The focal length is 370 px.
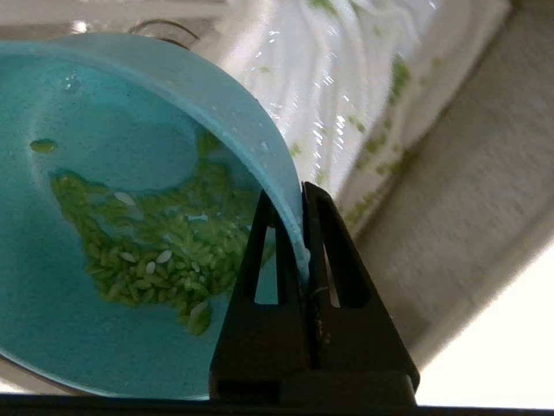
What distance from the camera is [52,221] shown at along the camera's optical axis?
0.506 ft

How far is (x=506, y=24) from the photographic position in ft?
1.036

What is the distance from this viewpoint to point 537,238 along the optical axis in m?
0.194

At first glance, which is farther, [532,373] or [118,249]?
[532,373]

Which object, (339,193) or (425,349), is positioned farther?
(339,193)

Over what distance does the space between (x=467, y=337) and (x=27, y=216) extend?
0.243 metres

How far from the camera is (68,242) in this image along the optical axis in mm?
158

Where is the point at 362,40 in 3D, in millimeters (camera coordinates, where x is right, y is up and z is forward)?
(78, 153, 343)

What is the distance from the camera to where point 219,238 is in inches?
5.98

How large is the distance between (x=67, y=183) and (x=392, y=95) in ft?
0.998

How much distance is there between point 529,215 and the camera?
8.03 inches

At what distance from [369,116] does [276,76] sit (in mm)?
100

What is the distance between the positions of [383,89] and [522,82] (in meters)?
0.122

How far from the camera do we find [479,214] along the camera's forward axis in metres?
0.246

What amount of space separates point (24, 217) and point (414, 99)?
13.12 inches

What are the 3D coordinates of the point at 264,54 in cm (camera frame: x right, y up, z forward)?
(-1.3, 14.8, 35.7)

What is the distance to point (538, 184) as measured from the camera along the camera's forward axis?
0.679ft

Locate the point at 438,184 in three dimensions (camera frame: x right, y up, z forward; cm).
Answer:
(13.5, 2.0, 31.7)

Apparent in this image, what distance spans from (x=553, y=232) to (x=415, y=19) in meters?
0.228

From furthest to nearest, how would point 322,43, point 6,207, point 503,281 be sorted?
point 322,43
point 503,281
point 6,207

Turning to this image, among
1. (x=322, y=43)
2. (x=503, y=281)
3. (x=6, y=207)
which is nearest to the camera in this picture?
(x=6, y=207)

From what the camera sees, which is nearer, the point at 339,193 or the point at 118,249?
the point at 118,249

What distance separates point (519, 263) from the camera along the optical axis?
200 mm
